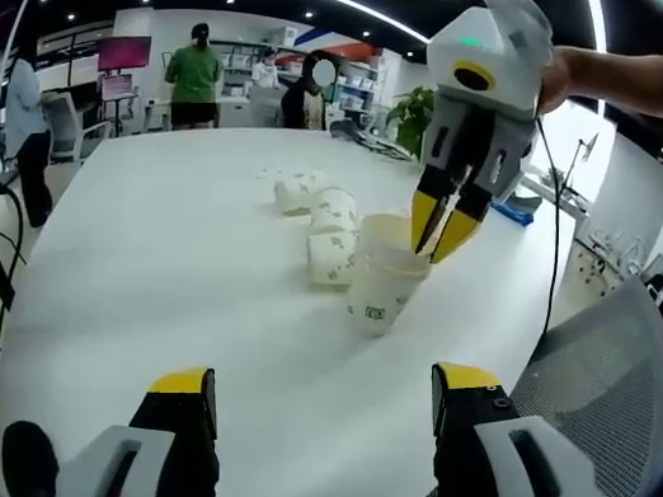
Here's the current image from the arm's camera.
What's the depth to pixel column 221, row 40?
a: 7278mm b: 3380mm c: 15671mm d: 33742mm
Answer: b
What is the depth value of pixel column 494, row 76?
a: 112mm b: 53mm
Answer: a
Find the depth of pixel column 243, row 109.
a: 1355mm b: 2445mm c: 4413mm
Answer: b
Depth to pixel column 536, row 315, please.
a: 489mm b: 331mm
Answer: b
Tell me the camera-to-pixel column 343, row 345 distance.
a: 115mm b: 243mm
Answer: b
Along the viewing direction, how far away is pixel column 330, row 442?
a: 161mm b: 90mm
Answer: a
